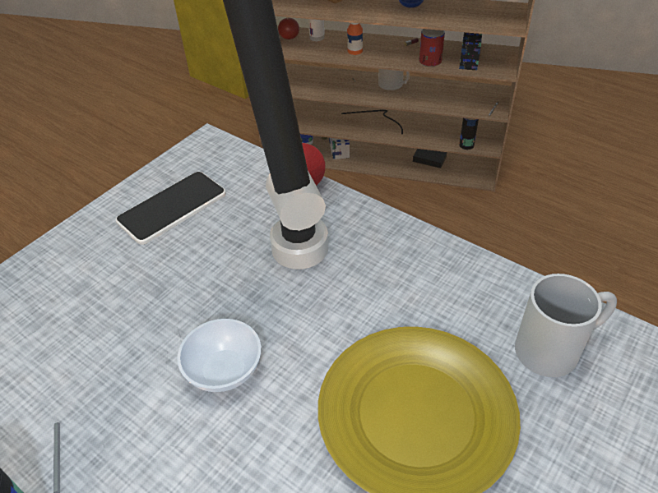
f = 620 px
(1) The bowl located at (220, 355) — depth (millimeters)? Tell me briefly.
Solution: 696 millimetres from the camera.
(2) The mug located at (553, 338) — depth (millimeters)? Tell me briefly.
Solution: 621 millimetres from the camera.
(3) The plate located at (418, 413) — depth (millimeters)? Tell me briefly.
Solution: 638 millimetres from the camera.
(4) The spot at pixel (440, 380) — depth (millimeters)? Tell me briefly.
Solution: 664 millimetres from the camera.
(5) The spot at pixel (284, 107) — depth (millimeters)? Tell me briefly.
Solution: 631 millimetres from the camera.
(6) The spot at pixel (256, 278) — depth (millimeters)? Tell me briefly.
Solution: 781 millimetres from the camera.
